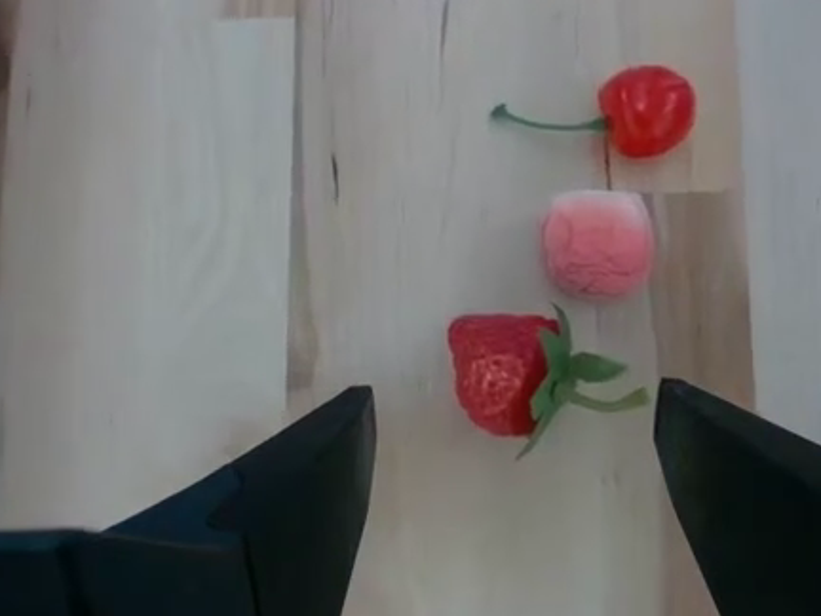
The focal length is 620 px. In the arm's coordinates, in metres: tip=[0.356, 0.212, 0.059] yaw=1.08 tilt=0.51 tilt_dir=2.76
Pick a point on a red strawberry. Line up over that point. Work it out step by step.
Red strawberry: at (504, 373)
Where the gripper would land: (508, 408)
Offset right in the picture ≈ -0.001 m
Offset up in the picture ≈ 0.008 m
Picture right, in the arm's axes = (cos(yaw), sin(yaw)) = (cos(1.08), sin(1.08)) = (0.471, 0.882)
Picture up, in the arm's axes = (-sin(yaw), cos(yaw)) = (-0.882, 0.471)
Move = offset right × picture right + offset up × picture up = -0.001 × (0.471, 0.882) + 0.008 × (-0.882, 0.471) = (-0.008, 0.003) m
New position = tip + move = (0.356, 0.212) + (-0.008, 0.003) = (0.348, 0.215) m
Distance to move = √((-0.008)² + 0.003²) = 0.009 m
Lined up to begin with (within 0.02 m)? 0.009 < 0.02, so yes
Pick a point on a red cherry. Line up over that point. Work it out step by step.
Red cherry: at (649, 111)
Where the gripper would land: (508, 408)
Offset right in the picture ≈ 0.039 m
Offset up in the picture ≈ 0.076 m
Picture right, in the arm's axes = (cos(yaw), sin(yaw)) = (cos(1.08), sin(1.08)) = (0.471, 0.882)
Picture up, in the arm's axes = (-sin(yaw), cos(yaw)) = (-0.882, 0.471)
Move = offset right × picture right + offset up × picture up = 0.039 × (0.471, 0.882) + 0.076 × (-0.882, 0.471) = (-0.049, 0.070) m
New position = tip + move = (0.356, 0.212) + (-0.049, 0.070) = (0.307, 0.282) m
Distance to move = √((-0.049)² + 0.070²) = 0.085 m
Lined up to begin with (within 0.02 m)? 0.085 ≥ 0.02, so no
